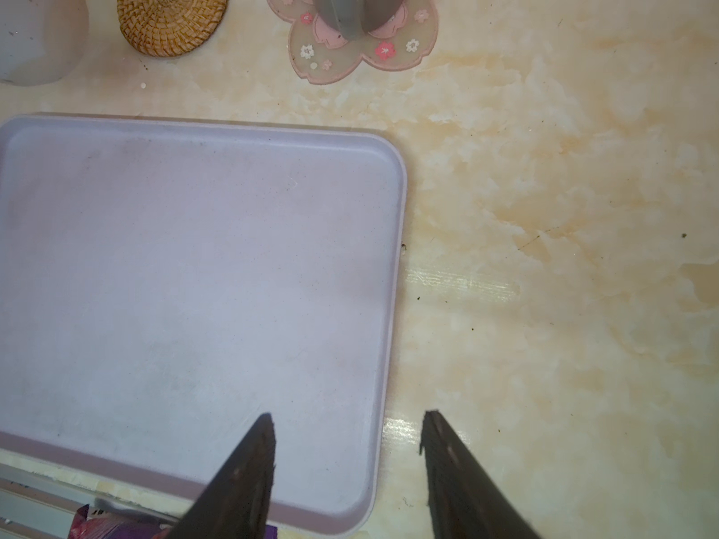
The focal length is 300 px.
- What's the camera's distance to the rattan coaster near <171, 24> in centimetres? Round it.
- Approx. 25 centimeters.
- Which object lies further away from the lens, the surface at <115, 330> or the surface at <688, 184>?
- The surface at <115, 330>.
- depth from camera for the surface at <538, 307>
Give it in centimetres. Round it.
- Approx. 22 centimeters.
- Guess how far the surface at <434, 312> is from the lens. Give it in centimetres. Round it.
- Approx. 22 centimeters.
